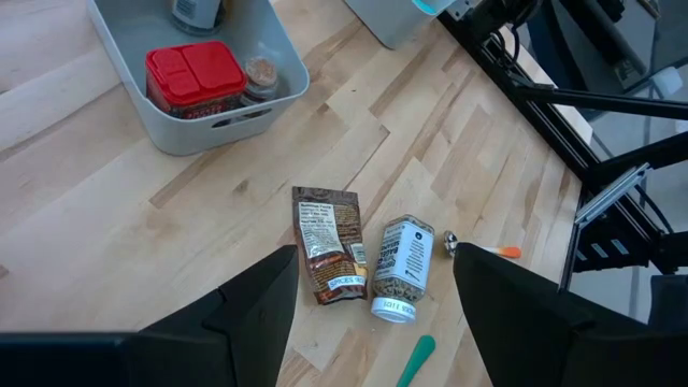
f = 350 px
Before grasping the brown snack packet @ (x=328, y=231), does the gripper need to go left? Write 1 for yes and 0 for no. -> 1
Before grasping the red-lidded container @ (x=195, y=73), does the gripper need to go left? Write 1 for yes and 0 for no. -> 1
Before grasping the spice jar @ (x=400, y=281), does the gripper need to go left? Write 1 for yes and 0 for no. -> 0
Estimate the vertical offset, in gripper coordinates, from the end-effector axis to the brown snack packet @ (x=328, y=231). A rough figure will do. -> Move 10 centimetres down.
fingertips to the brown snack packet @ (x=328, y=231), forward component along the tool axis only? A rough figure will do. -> 23 centimetres in the pointing direction.
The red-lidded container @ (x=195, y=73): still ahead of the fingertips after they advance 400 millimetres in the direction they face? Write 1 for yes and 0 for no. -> 0
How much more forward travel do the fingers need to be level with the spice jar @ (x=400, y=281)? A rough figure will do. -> Around 20 centimetres to go.
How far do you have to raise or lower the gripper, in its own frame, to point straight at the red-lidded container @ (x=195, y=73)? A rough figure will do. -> Move the gripper 5 centimetres up.
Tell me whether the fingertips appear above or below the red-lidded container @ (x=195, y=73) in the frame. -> The fingertips appear below the red-lidded container @ (x=195, y=73) in the frame.
